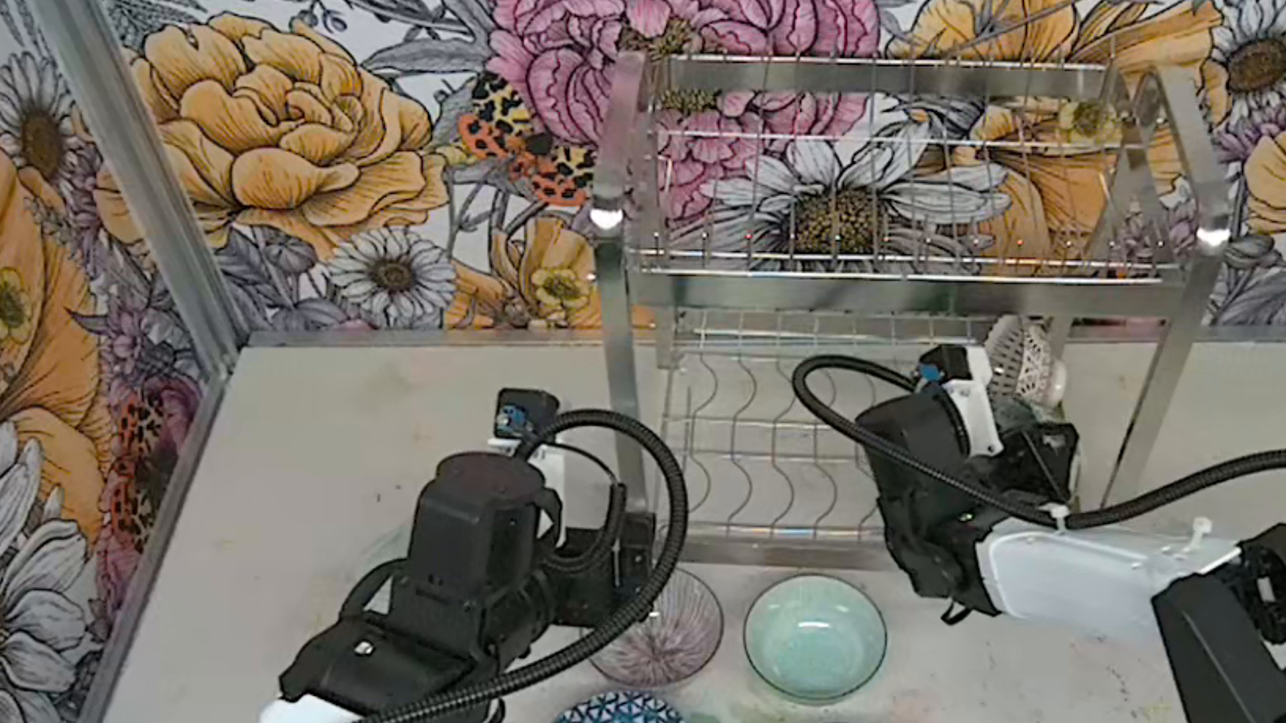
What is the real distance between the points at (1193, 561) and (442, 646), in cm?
38.9
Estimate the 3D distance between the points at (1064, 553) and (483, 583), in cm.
32.7
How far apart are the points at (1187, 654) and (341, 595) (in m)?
0.724
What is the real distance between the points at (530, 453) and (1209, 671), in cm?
37.8
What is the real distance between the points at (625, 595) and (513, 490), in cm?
15.7
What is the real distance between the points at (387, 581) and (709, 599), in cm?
39.0
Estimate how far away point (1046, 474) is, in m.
0.880
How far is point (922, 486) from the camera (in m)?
0.819
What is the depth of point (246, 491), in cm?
110.0
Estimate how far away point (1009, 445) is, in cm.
89.7
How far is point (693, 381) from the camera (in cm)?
117.1
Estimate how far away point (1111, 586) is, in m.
0.656
